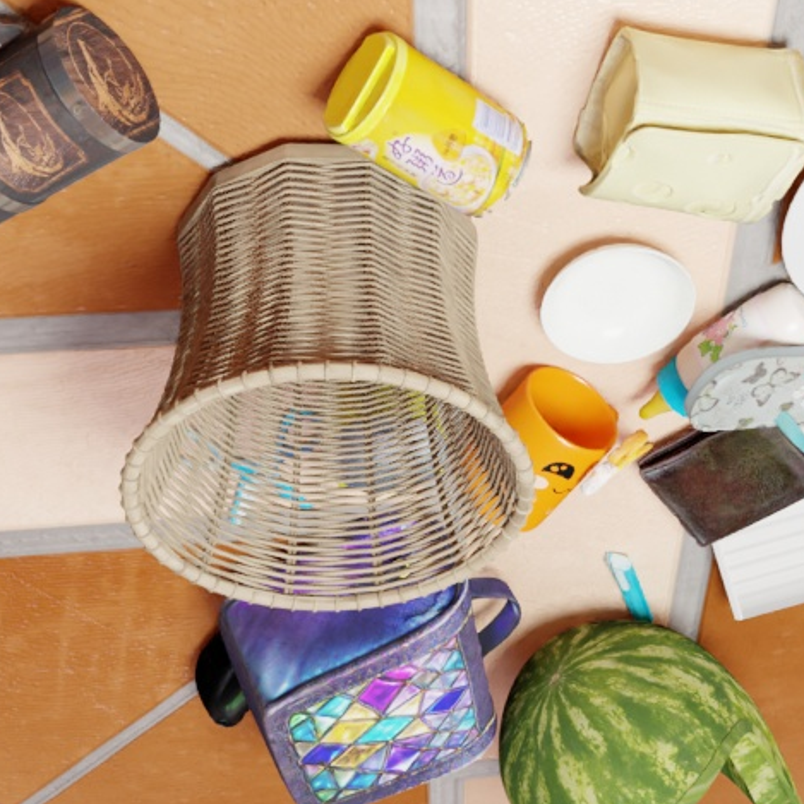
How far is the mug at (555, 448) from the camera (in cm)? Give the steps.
Edge pixels: (532, 366), (532, 530)
True size across the line of sight ≈ 11.8 cm
Apparent size = 530 − 366 = 164 px
Focal length ≈ 1570 px
Distance from the camera = focal length × true size / apparent size = 1570 × 11.8 / 164 = 113.0 cm
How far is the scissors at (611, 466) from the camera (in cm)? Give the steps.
Edge pixels: (578, 490), (649, 435)
True size across the line of sight ≈ 6.5 cm
Apparent size = √((649 − 578)² + (490 − 435)²) = 90 px
Distance from the camera = focal length × true size / apparent size = 1570 × 6.5 / 90 = 113.4 cm
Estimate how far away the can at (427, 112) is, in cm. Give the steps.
Edge pixels: (340, 71), (512, 185)
True size across the line of sight ≈ 11.8 cm
Apparent size = √((512 − 340)² + (185 − 71)²) = 206 px
Distance from the camera = focal length × true size / apparent size = 1570 × 11.8 / 206 = 89.9 cm
